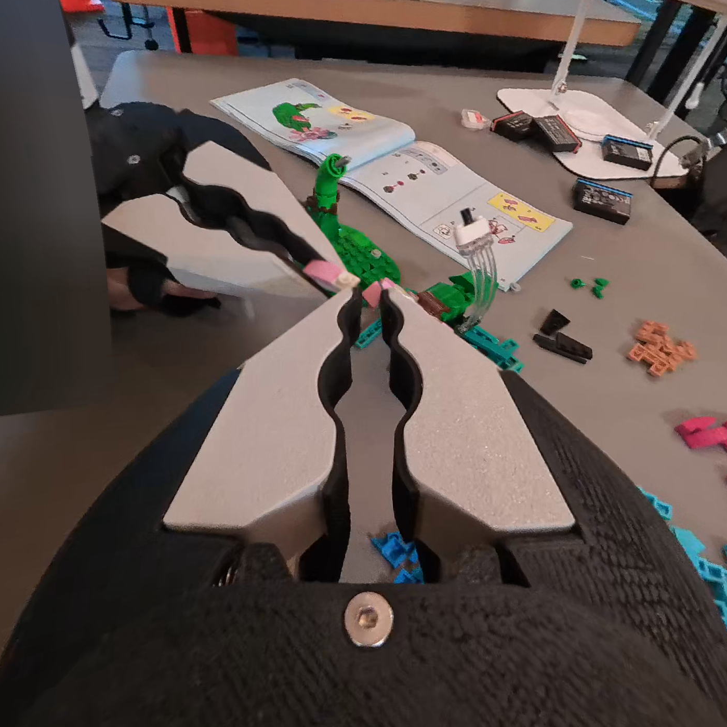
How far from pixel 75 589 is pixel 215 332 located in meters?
0.22

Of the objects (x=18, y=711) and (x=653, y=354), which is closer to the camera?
(x=18, y=711)

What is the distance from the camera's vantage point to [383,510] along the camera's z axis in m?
0.22

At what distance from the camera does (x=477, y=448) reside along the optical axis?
3.07 inches

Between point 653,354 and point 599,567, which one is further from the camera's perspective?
point 653,354

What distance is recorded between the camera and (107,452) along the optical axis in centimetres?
22.1

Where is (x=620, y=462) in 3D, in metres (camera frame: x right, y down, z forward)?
(0.151, 0.056, 0.249)

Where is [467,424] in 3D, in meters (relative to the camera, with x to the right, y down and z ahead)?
(0.020, 0.011, 0.083)

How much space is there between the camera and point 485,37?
580 millimetres

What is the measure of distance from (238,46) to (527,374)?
2.45 metres

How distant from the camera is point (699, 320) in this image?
32.7 centimetres

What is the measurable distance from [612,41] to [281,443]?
834 millimetres

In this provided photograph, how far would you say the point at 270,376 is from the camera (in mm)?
96

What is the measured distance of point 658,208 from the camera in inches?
16.49

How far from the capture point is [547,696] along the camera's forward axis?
47 millimetres

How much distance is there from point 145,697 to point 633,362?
33.0 cm

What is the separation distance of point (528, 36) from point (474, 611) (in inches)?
30.02

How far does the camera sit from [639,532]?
6.5cm

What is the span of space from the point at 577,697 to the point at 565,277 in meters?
0.35

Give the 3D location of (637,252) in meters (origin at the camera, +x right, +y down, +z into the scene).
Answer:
(0.252, -0.104, 0.372)
